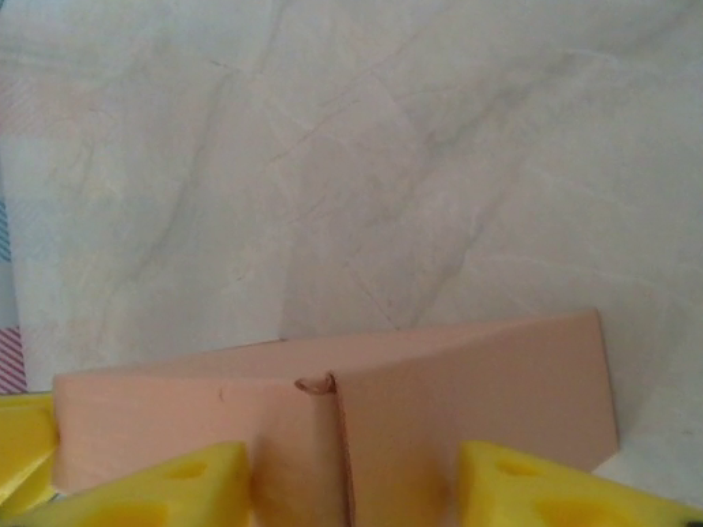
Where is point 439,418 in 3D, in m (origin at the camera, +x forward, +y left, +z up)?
(0.096, -0.016, -0.028)

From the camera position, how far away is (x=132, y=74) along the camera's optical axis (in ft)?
1.18

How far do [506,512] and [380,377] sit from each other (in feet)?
0.09

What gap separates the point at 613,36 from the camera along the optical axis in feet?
0.47

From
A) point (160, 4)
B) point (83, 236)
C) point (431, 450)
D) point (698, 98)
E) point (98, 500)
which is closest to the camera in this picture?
point (98, 500)

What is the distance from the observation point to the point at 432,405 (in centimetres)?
9.5

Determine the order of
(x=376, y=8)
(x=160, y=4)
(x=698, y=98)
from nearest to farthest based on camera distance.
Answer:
1. (x=698, y=98)
2. (x=376, y=8)
3. (x=160, y=4)

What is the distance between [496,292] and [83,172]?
1.287 feet

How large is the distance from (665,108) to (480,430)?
95mm

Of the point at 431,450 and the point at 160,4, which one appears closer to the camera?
the point at 431,450

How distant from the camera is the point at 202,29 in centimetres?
29.2

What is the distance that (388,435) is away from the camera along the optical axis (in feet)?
0.28

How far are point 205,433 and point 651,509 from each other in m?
0.08

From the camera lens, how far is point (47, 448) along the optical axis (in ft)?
0.58

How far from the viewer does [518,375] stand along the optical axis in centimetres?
11.6

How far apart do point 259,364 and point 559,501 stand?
7.1 cm

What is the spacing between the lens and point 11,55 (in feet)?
1.92

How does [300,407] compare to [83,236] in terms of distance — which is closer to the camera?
[300,407]

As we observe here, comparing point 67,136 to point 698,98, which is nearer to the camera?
point 698,98

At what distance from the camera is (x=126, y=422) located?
0.14 metres

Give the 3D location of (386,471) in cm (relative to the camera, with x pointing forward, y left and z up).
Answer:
(8.5, -0.6, -3.3)

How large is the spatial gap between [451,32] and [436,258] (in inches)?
2.99

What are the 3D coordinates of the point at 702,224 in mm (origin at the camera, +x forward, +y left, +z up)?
(131, -85, 10)
